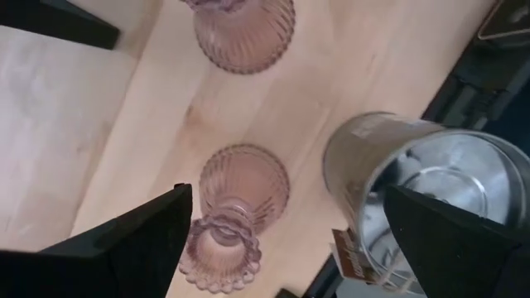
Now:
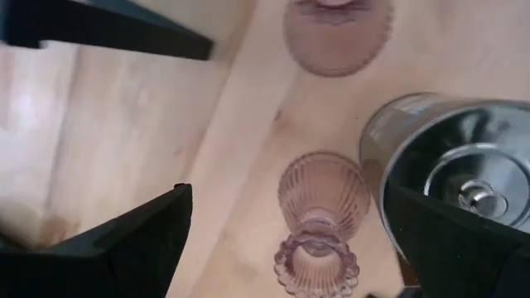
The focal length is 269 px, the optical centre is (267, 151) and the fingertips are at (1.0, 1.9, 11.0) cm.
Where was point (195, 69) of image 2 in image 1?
[99, 57]
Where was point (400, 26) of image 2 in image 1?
[301, 31]
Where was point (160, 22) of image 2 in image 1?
[62, 5]
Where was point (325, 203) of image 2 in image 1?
[243, 194]
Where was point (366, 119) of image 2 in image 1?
[277, 116]
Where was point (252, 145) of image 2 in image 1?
[164, 140]
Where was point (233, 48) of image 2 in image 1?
[142, 38]
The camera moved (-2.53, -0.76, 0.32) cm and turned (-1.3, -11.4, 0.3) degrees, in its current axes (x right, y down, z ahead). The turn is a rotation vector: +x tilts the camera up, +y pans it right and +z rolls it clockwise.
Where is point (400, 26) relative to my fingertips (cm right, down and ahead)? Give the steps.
In image 1: (301, 31)
Lens distortion: small
With the camera's turn undone = (301, 31) rotated by (1.3, 11.4, -0.3) degrees = (358, 17)
Shift in x = 358 - 400 = -42 px
Pixels from centre = 358 - 267 = 91 px
Depth = (focal length · move right - pixels from centre · move ahead) / shift = (269 · (-2.53) - 91 · 0.32) / (-42) = (-680.57 - 29.12) / (-42) = -709.69 / (-42) = 16.9 cm
Right of the camera ≈ 8.5 cm
Down from the camera ≈ -7.9 cm
From the fingertips = (right, down, depth) - fingertips = (8.5, -7.9, 16.9) - (1.0, 1.9, 11.0) = (7.5, -9.8, 5.9) cm
Would the fingertips close on that exact spot? no
